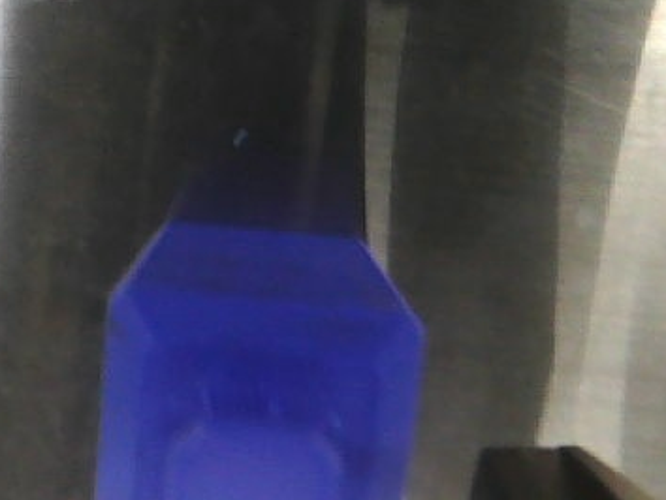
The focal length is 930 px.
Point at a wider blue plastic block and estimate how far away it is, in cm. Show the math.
Pixel: (266, 346)
Edges: (104, 401), (412, 423)
Span in pixels = √((412 − 104)² + (423 − 401)²) = 309 px
Actual span ≈ 4.2 cm
Distance from the camera = focal length × actual span / span in pixels = 930 × 4.2 / 309 = 12.6 cm
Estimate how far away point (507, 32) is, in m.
0.19
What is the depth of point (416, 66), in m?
0.19
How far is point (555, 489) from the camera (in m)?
0.10
